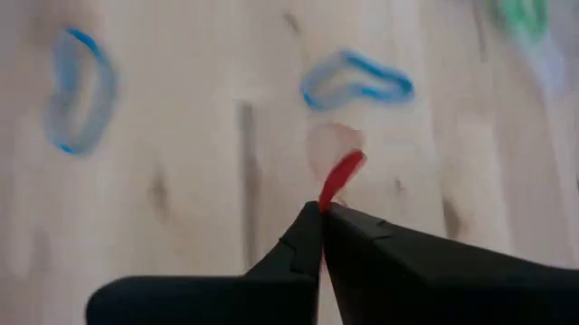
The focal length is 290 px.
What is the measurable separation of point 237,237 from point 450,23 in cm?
21.3

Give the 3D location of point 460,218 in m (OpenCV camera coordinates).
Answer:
(0.113, 0.035, 0.193)

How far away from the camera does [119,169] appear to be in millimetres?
182

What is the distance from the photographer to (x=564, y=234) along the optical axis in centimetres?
19.6

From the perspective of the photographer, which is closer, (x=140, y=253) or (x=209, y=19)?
(x=140, y=253)

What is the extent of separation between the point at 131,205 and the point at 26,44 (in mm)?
126

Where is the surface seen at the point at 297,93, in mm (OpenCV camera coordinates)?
(4, -48, 197)

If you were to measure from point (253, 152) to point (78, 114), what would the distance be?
4.48 inches

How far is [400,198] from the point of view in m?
0.192

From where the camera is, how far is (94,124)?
0.184 meters

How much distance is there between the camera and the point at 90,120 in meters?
0.184

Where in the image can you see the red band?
(330,196)

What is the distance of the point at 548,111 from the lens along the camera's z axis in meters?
0.208

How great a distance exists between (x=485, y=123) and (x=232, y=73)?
17.8 cm

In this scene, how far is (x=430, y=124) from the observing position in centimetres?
20.1

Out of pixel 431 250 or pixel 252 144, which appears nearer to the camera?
pixel 431 250

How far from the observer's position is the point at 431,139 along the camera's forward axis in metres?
0.199
